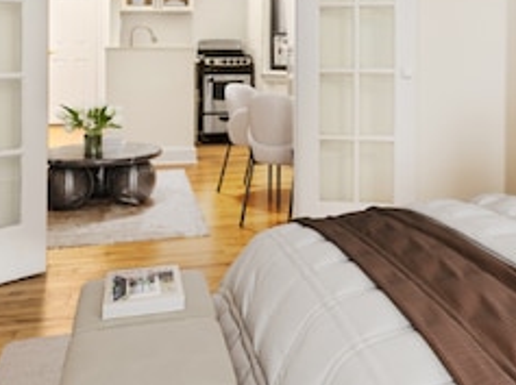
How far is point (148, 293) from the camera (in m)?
1.940
